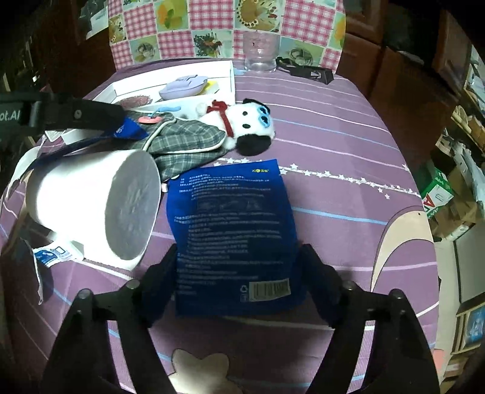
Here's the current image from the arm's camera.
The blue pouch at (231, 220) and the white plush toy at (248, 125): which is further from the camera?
the white plush toy

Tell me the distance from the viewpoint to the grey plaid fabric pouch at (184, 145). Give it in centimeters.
14.0 centimeters

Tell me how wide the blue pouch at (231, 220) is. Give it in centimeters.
8.1 centimeters

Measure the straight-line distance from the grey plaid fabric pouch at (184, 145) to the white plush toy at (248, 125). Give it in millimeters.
61 millimeters

